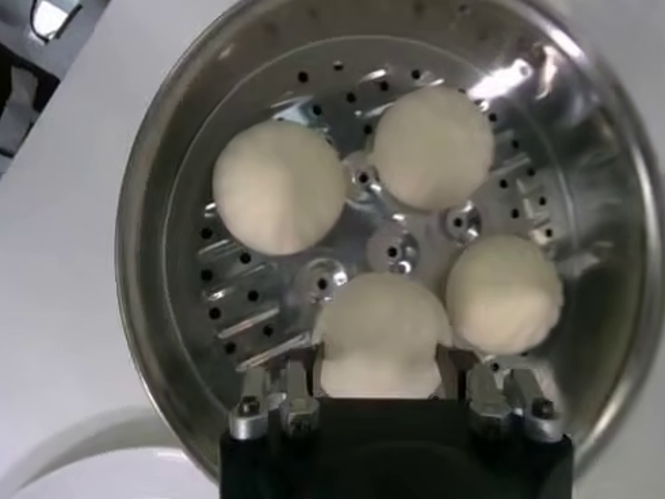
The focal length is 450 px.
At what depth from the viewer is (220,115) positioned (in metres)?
0.264

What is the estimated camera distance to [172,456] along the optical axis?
39.0 centimetres

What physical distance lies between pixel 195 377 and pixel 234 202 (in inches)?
3.94

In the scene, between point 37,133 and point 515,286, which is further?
point 37,133

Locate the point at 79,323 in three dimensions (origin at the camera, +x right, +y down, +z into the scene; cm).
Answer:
(-21.9, 6.4, 40.1)

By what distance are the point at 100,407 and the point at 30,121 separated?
0.686 metres

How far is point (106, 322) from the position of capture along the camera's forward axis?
404mm

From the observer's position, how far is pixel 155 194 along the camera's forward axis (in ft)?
0.731

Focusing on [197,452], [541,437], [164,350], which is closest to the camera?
[541,437]

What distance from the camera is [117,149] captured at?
1.354ft

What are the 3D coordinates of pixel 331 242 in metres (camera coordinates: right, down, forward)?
(0.000, -0.005, 0.287)

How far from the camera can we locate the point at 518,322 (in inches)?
10.34

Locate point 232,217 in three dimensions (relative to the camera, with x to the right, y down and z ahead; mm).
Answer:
(-55, -18, 253)

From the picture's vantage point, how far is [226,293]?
0.899 feet

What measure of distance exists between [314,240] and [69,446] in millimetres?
306

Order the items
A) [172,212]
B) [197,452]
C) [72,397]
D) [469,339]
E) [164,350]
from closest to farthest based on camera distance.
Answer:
[197,452]
[164,350]
[172,212]
[469,339]
[72,397]

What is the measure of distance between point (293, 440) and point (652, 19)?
617mm

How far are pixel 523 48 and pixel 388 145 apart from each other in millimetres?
103

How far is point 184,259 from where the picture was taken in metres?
0.265

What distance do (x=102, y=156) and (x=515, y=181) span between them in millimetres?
350

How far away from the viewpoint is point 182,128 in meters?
0.229

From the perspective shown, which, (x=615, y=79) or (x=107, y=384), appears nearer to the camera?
(x=615, y=79)

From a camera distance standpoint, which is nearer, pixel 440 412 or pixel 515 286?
pixel 440 412
